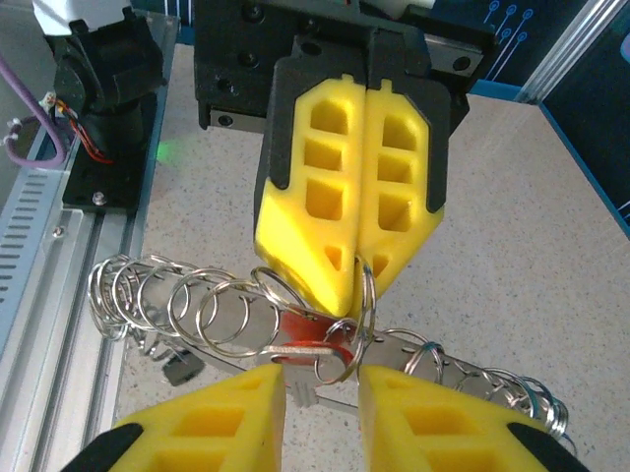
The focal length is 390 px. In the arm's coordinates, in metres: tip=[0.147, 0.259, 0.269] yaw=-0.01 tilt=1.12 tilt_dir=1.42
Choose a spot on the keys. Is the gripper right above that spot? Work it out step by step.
Keys: at (315, 329)
Going straight down, the gripper lands: below the image
Gap right in the image ≈ 0.000 m
Gap up in the image ≈ 0.017 m
Image right, in the arm's axes = (cos(yaw), sin(yaw)) = (cos(-0.01), sin(-0.01)) = (1.000, -0.010)
Image up, in the arm's axes = (-sin(yaw), cos(yaw)) = (0.010, 1.000)
Move = gap right × image right + gap up × image up = 0.000 × (1.000, -0.010) + 0.017 × (0.010, 1.000) = (0.000, 0.017) m
New position = tip + move = (0.147, 0.259) + (0.000, 0.017) = (0.147, 0.276) m
Distance to move = √(0.000² + 0.017²) = 0.017 m
Lined up (within 0.02 m)? 0.017 < 0.02, so yes
